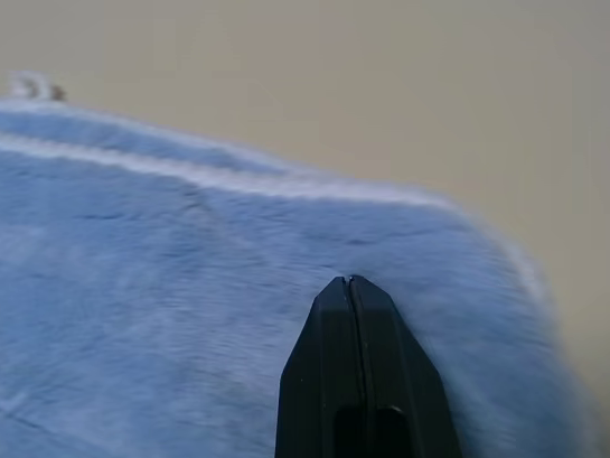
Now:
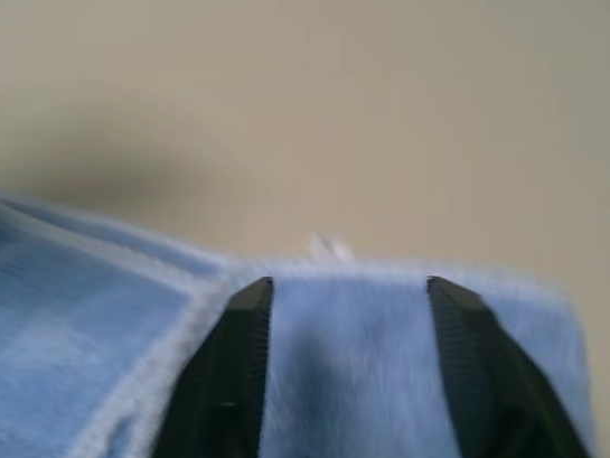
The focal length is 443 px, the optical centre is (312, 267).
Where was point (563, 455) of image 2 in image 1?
on the gripper
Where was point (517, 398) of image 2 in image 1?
on the gripper
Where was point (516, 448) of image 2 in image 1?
on the gripper
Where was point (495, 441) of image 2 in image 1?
on the gripper
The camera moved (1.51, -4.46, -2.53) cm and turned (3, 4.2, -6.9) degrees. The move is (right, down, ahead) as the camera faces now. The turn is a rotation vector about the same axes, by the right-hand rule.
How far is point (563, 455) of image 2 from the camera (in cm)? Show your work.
Match in image 1: it moves with the camera, so can't triangulate
Depth ≈ 7.7 cm
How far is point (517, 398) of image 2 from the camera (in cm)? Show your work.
Match in image 1: it moves with the camera, so can't triangulate
Depth ≈ 8.8 cm
